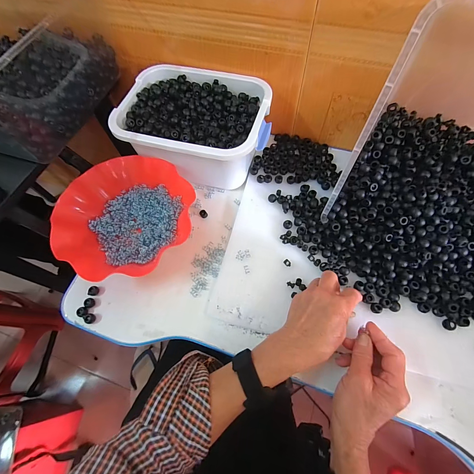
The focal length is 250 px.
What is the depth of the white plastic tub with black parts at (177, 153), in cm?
47.2
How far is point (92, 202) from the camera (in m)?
0.409
